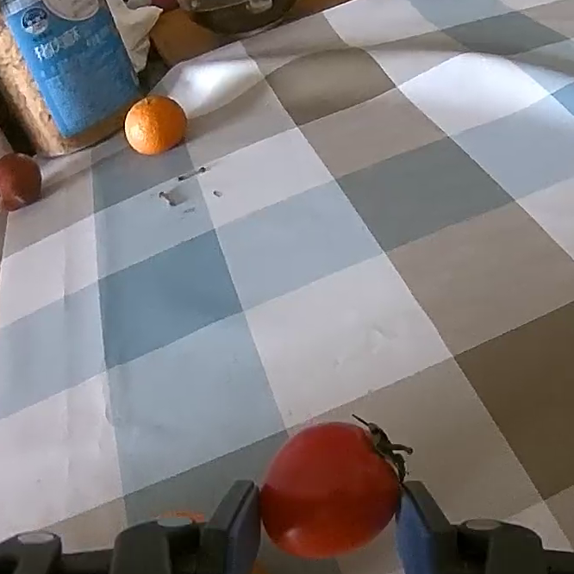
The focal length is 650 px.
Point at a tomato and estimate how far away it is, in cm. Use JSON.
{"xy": [331, 490], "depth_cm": 12.7}
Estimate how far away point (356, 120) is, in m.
0.340
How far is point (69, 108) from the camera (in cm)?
37.3
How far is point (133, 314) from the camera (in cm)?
27.6
